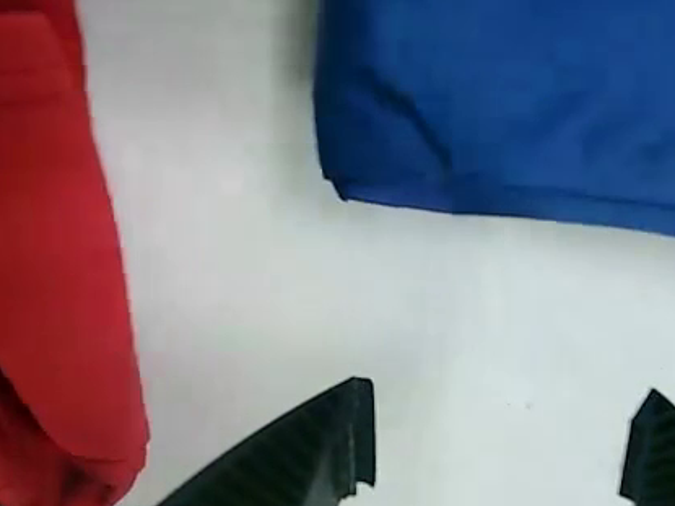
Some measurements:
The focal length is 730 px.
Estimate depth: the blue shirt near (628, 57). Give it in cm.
roughly 14.1 cm
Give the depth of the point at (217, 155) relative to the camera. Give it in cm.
roughly 18.6 cm
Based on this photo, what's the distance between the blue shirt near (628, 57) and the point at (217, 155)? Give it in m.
roughly 0.098 m
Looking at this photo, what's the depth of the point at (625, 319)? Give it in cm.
roughly 18.6 cm
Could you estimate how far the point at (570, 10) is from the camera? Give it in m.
roughly 0.139 m
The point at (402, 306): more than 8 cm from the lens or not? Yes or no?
yes
